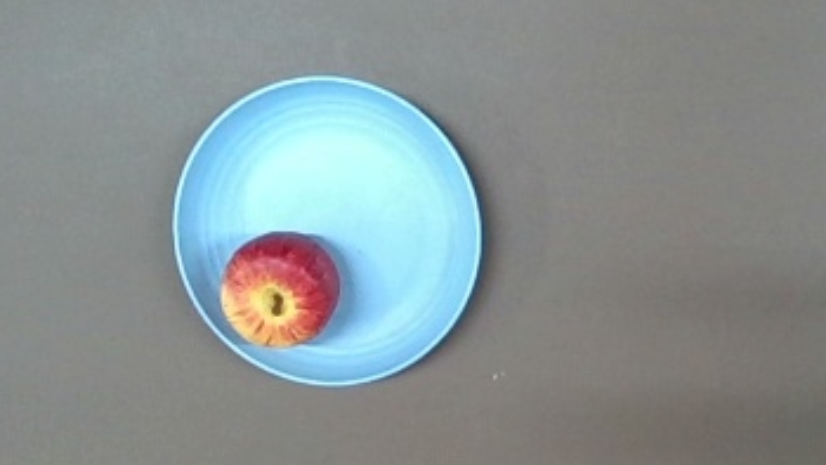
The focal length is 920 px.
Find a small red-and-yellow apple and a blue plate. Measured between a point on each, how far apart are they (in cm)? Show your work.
Small red-and-yellow apple: pixel (284, 274), depth ≈ 55.6 cm
Blue plate: pixel (336, 161), depth ≈ 59.7 cm
Offset in the image plane ≈ 7.9 cm
Depth offset = 59.7 - 55.6 = 4.1 cm
Total distance = √(offset in the image plane² + depth offset²) = √(7.9² + 4.1²) = 8.9 cm
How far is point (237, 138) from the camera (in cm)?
58.5
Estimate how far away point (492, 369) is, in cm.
62.8
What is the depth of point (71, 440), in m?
0.64
